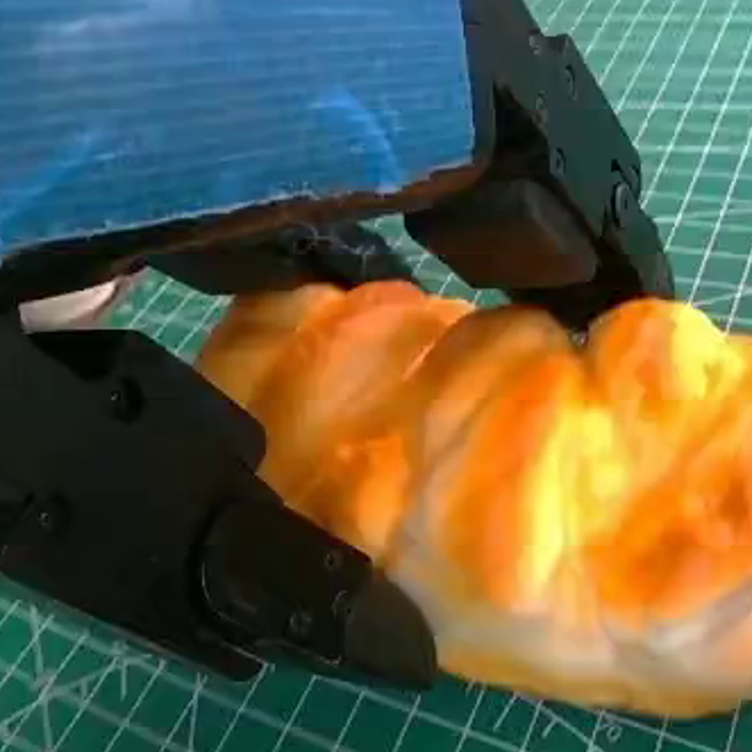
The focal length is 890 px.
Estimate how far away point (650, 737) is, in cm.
13.1
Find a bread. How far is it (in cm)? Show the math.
Location: (594, 510)
Edge pixels: (482, 679), (526, 309)
Size in pixels = √((526 − 482)² + (679 − 309)²) = 373 px
Actual size ≈ 5.5 cm
Distance = focal length × actual size ÷ size in pixels = 890 × 5.5 ÷ 373 = 13.1 cm
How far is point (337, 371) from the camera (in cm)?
13.8
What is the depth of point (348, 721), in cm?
14.3
